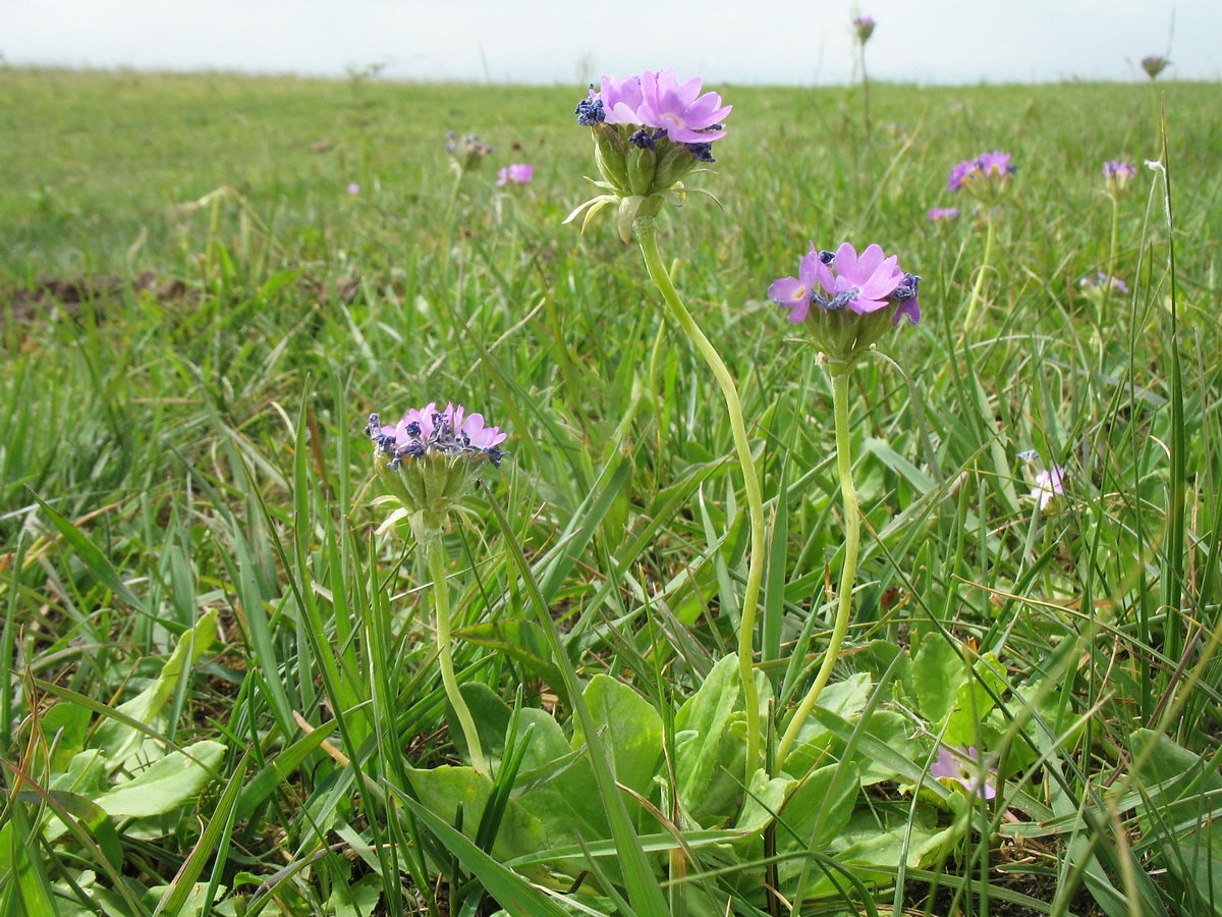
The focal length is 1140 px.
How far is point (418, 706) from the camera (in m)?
0.26
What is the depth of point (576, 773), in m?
0.24
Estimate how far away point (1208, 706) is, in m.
0.24
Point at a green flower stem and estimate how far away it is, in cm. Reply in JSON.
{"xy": [745, 461], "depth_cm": 21.8}
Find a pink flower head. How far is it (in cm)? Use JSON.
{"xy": [847, 283], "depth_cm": 22.6}
